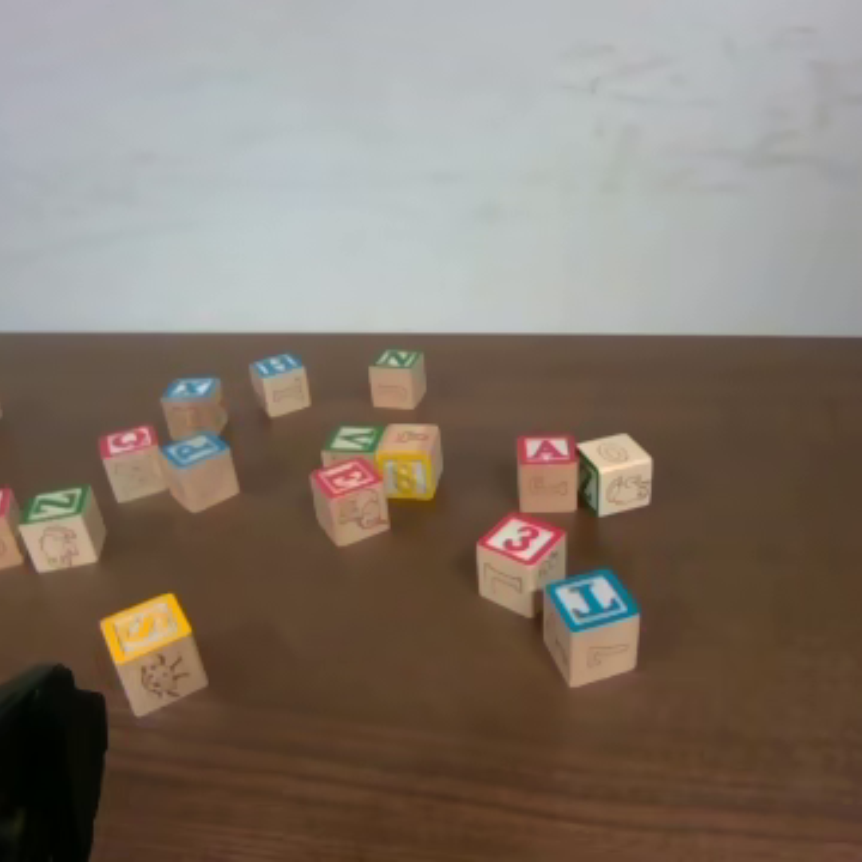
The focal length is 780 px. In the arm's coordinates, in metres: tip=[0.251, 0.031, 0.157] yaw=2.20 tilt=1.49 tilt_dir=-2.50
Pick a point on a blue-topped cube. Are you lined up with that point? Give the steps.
Blue-topped cube: pixel (590, 621)
Spot straight below the gripper: below the image
Offset right in the image ~ 0.036 m
Offset up in the image ~ 0.160 m
Image right, in the arm's axes = (cos(yaw), sin(yaw)) = (cos(2.20), sin(2.20)) = (-0.589, 0.808)
Image up, in the arm's axes = (-sin(yaw), cos(yaw)) = (-0.808, -0.589)
Move = offset right * image right + offset up * image up = 0.036 * (-0.589, 0.808) + 0.160 * (-0.808, -0.589) = (-0.150, -0.065) m
Goal = tip + move = (0.251, 0.031) + (-0.150, -0.065) = (0.101, -0.034) m
Distance to move = sqrt((-0.150)**2 + (-0.065)**2) = 0.163 m
Lined up (within 0.02 m)? 0.163 >= 0.02, so no
